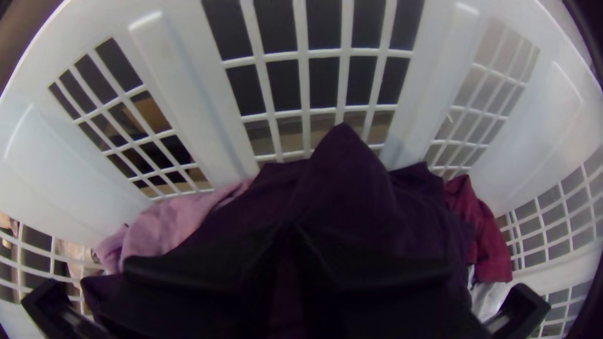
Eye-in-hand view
Is point (324, 67) or point (176, 46) the nearer one?
Point (176, 46)
Is point (193, 49) or point (463, 108) the nearer one?
Point (193, 49)
Is point (395, 116) or point (124, 100) the nearer one?
Point (124, 100)
Estimate depth: point (255, 138). Use centimetres. Round it. Spell it out.
Fourteen centimetres
